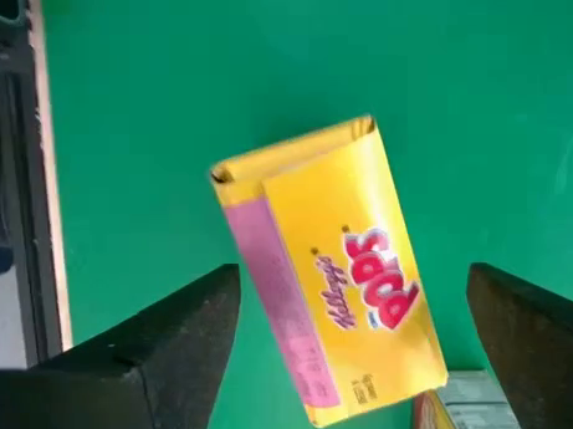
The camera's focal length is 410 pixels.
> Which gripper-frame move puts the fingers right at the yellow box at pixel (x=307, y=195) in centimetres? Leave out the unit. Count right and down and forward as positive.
-1.6, -2.4, 0.3
